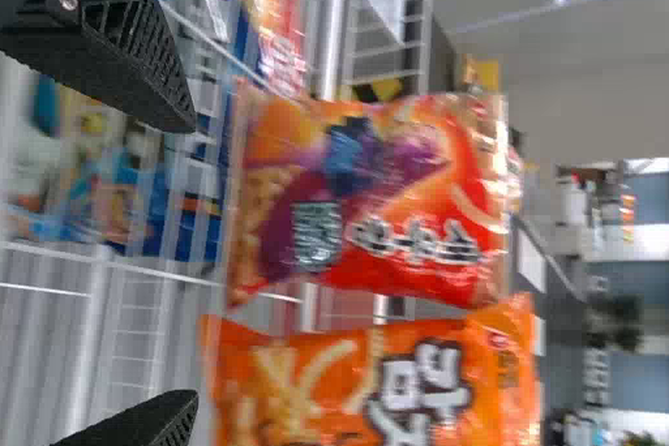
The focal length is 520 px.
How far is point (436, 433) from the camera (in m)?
0.319
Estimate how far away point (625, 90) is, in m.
1.630
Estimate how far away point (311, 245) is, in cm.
33.9
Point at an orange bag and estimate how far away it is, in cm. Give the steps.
Position in the image: (395, 425)
Edge pixels: (217, 432), (539, 410)
Size in the image = √((539 − 217)² + (432 − 410)²) = 323 px
Physical size ≈ 21.1 cm
Distance = focal length × physical size / size in the image = 520 × 21.1 / 323 = 34.0 cm
